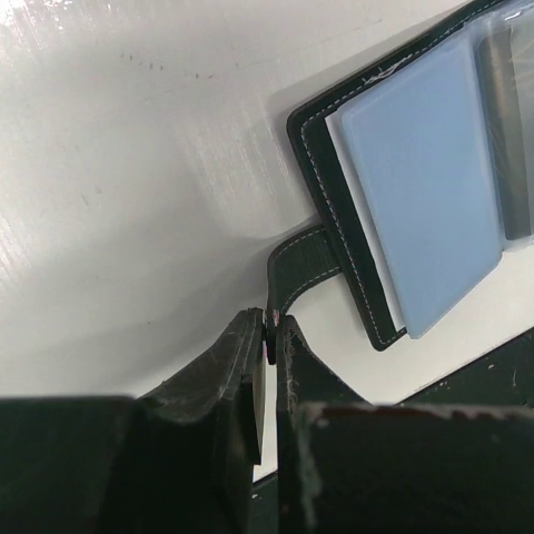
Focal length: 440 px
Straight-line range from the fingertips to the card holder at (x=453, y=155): 8.9 cm.
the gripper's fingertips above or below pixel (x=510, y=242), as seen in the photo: Below.
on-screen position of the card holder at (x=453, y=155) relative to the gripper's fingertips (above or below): Above.
